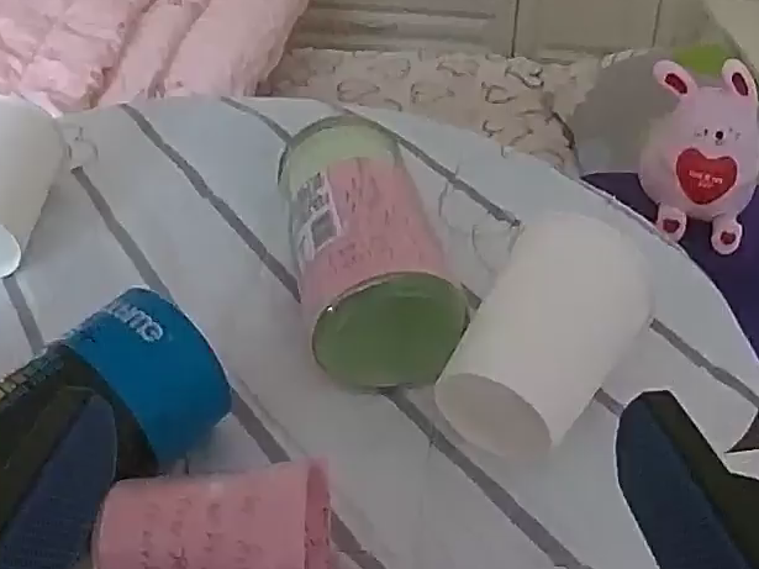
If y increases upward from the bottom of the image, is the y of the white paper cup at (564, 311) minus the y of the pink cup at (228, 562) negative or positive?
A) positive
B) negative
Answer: A)
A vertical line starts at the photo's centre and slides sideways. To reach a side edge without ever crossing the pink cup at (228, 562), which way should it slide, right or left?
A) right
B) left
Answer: A)
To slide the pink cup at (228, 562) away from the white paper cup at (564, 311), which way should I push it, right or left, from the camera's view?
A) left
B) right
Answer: A)
